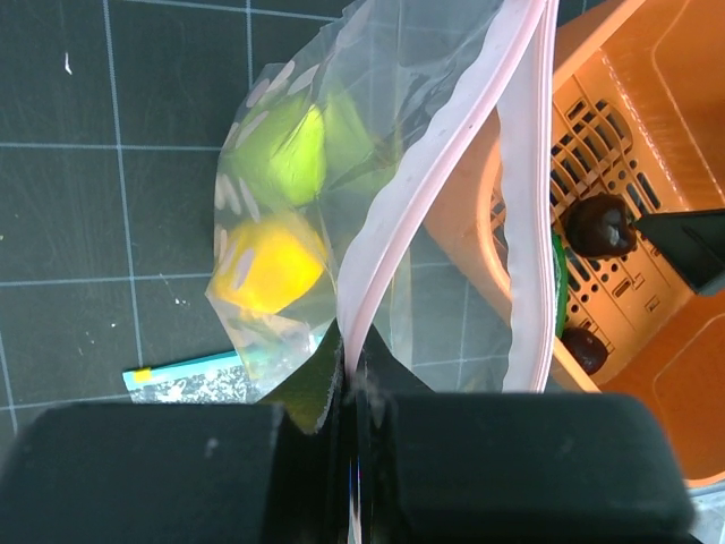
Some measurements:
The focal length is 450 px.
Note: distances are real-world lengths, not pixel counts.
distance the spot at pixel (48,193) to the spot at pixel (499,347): 18 inches
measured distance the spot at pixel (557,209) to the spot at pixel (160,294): 15 inches
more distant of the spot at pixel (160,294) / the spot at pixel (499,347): The spot at pixel (499,347)
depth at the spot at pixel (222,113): 14 inches
